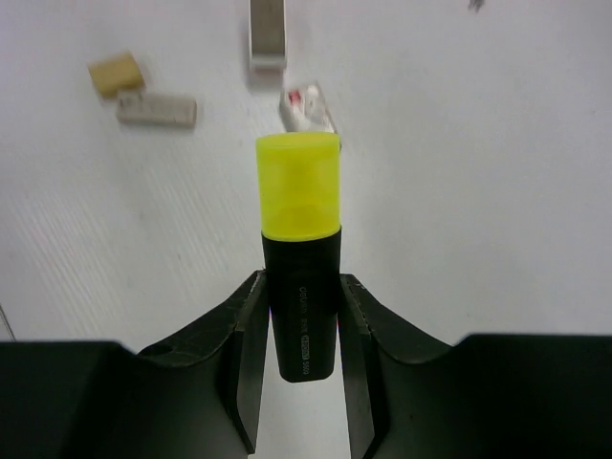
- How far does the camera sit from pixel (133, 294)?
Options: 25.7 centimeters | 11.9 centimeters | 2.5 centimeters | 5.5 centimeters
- 25.7 centimeters
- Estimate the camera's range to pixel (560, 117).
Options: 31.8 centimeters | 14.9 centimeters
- 31.8 centimeters
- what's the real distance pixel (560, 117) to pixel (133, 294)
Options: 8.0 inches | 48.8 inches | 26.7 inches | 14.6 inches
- 14.6 inches
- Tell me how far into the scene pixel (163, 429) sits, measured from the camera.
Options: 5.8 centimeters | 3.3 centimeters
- 3.3 centimeters
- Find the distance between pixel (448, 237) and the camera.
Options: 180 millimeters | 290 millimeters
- 290 millimeters
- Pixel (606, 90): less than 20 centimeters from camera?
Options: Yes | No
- No
